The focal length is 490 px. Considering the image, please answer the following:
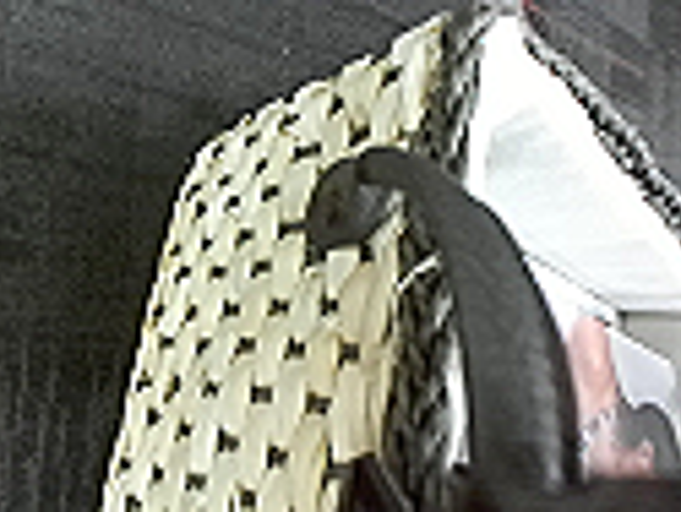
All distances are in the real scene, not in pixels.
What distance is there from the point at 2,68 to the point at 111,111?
68 mm

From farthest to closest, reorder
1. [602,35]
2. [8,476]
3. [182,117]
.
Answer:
1. [602,35]
2. [182,117]
3. [8,476]

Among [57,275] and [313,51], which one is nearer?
[57,275]

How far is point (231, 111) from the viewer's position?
0.395 metres

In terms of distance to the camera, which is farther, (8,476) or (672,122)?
(672,122)

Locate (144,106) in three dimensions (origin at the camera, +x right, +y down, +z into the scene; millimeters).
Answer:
(-144, -110, 351)

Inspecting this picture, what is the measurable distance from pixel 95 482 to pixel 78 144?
0.770ft

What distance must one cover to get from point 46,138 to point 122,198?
0.198 ft

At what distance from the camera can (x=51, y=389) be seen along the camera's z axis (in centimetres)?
31.1

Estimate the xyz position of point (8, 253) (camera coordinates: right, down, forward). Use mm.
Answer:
(-211, -2, 297)

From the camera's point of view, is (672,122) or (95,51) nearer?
(95,51)

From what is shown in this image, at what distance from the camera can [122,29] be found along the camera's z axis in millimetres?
343

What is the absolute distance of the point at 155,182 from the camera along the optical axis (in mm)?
355

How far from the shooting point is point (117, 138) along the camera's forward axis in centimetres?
33.9

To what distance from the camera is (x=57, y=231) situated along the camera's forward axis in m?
0.314

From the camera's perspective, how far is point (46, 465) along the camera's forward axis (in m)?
0.307

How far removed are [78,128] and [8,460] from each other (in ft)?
0.731

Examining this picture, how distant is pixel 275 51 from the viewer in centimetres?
42.0

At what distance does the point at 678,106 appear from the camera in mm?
937

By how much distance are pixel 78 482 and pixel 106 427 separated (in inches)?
1.53

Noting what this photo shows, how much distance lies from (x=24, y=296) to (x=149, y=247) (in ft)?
0.286

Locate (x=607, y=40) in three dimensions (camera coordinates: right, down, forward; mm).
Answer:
(407, -329, 779)

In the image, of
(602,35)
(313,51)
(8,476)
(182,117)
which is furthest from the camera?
(602,35)
